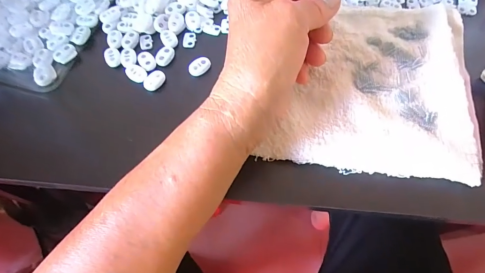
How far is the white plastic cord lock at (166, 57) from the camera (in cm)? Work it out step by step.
Edges: (164, 46), (164, 66)
Actual size: about 2.0 cm
Apparent size = 66 - 46 = 20 px
Focal length: about 300 px
Depth = focal length * actual size / apparent size = 300 * 2.0 / 20 = 30.0 cm
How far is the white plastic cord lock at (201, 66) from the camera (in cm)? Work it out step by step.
Edges: (189, 73), (209, 59)
Actual size: about 2.4 cm
Apparent size = sqrt((209 - 189)^2 + (73 - 59)^2) = 24 px
Depth = focal length * actual size / apparent size = 300 * 2.4 / 24 = 30.0 cm
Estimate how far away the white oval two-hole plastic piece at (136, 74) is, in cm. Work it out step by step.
Edges: (126, 67), (145, 79)
Actual size: about 2.1 cm
Apparent size = sqrt((145 - 126)^2 + (79 - 67)^2) = 22 px
Depth = focal length * actual size / apparent size = 300 * 2.1 / 22 = 28.6 cm
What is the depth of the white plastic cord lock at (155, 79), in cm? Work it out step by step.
Edges: (145, 89), (163, 72)
Actual size: about 2.3 cm
Apparent size = sqrt((163 - 145)^2 + (89 - 72)^2) = 25 px
Depth = focal length * actual size / apparent size = 300 * 2.3 / 25 = 27.6 cm
